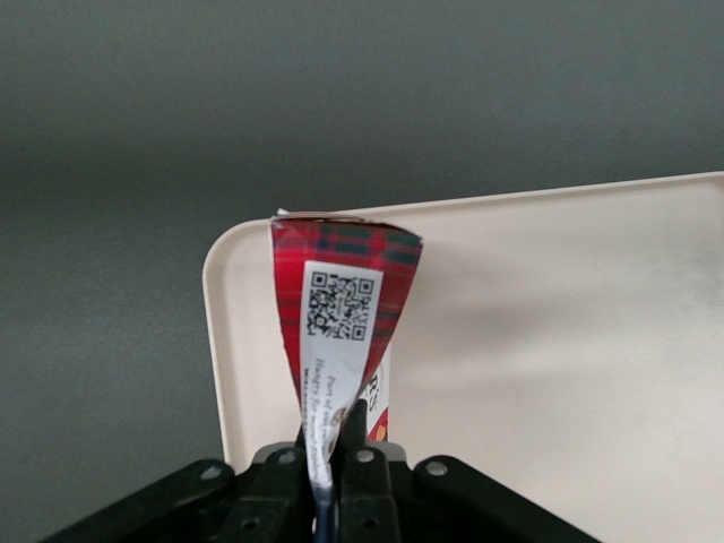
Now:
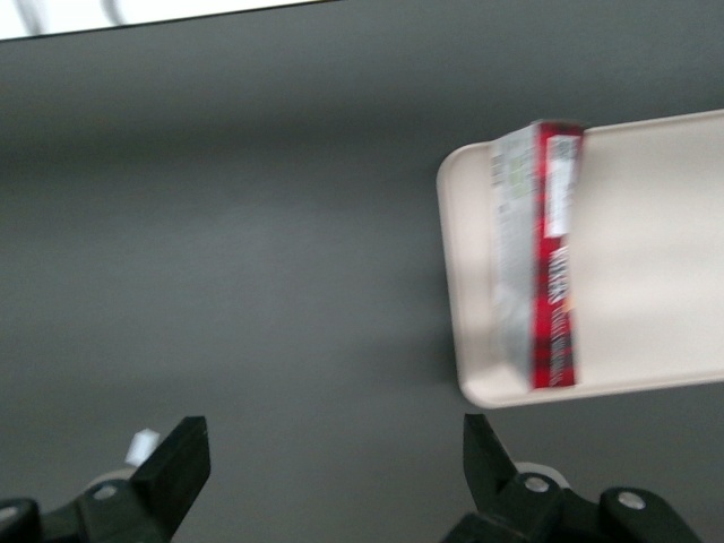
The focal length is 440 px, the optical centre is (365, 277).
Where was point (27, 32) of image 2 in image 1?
out of view
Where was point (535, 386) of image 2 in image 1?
out of view
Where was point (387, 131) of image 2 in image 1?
[123, 196]
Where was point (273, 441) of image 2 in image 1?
out of view
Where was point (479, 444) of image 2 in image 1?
on the gripper
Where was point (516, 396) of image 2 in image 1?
out of view
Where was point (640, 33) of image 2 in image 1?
[500, 73]
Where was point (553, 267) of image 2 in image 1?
hidden
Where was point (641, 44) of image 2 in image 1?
[503, 88]
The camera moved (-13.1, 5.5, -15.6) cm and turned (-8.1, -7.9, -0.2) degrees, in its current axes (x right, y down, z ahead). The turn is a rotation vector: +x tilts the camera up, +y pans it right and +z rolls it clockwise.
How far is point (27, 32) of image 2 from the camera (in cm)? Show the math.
Same point in image 1: out of view, so can't triangulate
Depth ~ 42.7 cm
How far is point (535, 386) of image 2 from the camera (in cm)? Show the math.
Same point in image 1: out of view, so can't triangulate
Depth ~ 35.8 cm
